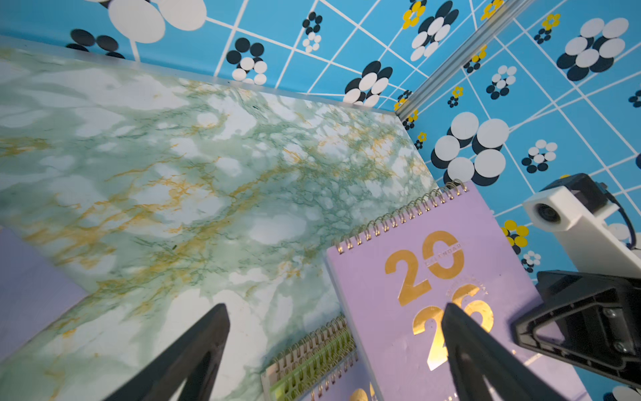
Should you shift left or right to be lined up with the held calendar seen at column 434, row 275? Right, as far as I can tell.
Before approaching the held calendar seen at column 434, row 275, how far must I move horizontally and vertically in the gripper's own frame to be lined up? Move 8.5 centimetres right and 5.6 centimetres down.
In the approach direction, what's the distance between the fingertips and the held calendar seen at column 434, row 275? Approx. 7.3 centimetres.
